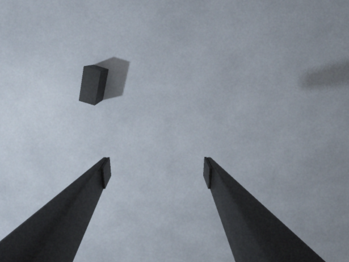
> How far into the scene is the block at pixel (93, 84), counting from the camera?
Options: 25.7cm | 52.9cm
25.7cm
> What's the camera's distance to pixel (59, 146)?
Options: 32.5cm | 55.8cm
32.5cm
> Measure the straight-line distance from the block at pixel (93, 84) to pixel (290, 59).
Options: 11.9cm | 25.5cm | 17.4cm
25.5cm
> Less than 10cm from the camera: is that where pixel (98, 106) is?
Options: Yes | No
No
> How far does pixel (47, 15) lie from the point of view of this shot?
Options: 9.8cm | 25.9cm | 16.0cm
25.9cm
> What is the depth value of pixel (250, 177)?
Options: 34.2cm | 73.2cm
34.2cm
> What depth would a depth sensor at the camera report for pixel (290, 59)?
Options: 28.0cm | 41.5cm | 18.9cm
28.0cm
